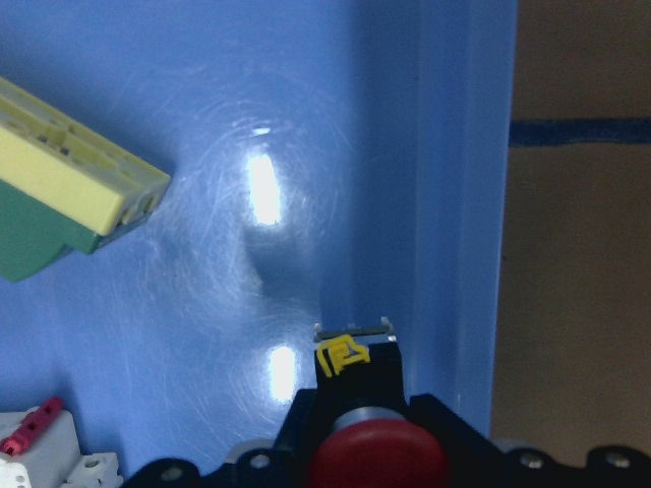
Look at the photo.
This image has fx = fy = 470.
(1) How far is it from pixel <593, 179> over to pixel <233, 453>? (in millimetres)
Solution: about 165 millimetres
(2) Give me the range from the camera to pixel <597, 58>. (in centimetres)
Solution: about 17.4 centimetres
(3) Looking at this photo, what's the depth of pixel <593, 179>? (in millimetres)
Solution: about 186 millimetres
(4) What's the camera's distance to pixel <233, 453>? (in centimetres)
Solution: about 11.3 centimetres
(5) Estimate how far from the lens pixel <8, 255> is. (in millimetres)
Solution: about 150 millimetres
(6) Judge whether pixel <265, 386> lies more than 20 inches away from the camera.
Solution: no
